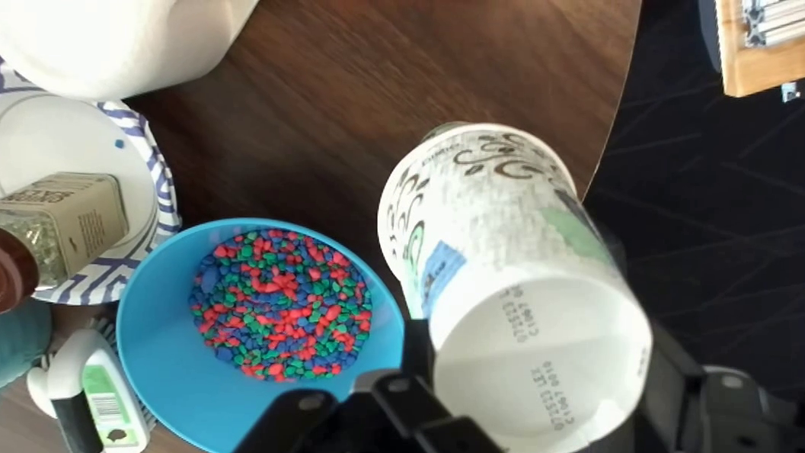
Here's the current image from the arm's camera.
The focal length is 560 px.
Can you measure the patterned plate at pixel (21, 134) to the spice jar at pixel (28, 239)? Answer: 10.1 centimeters
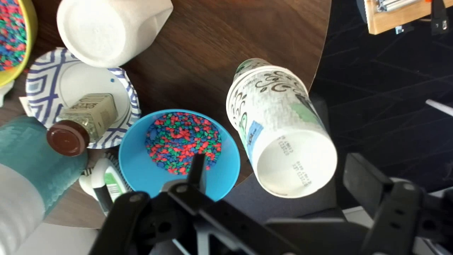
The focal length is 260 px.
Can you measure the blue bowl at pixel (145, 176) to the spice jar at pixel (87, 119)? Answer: 13.1 centimeters
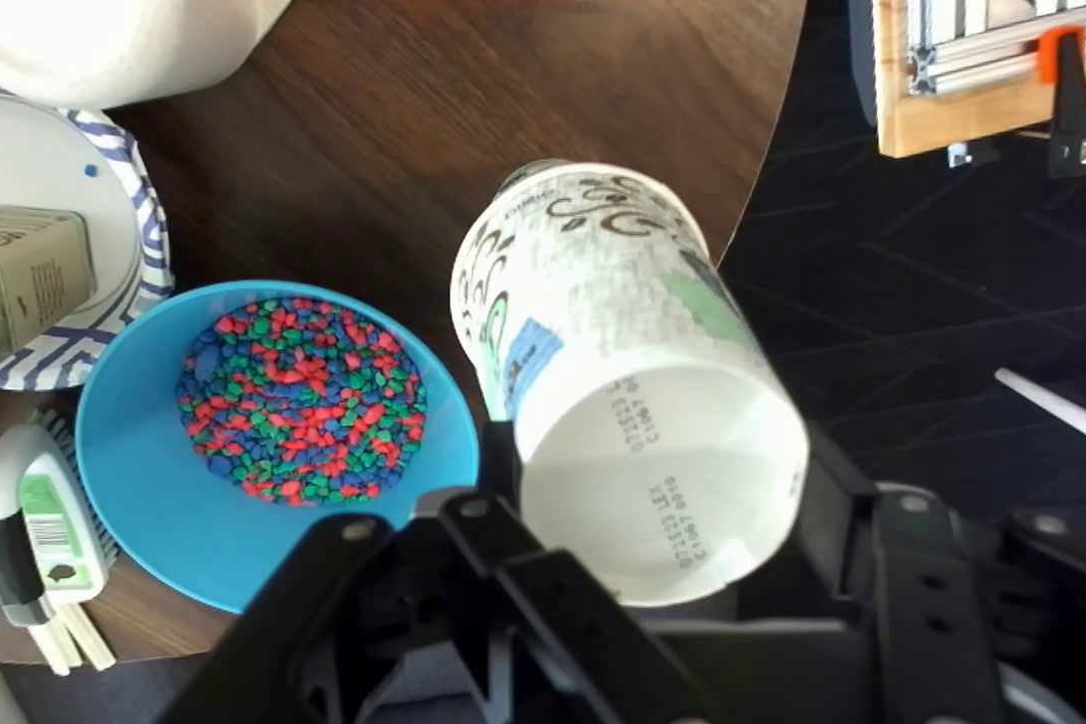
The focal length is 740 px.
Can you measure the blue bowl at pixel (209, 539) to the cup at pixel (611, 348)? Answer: 29.4 centimeters
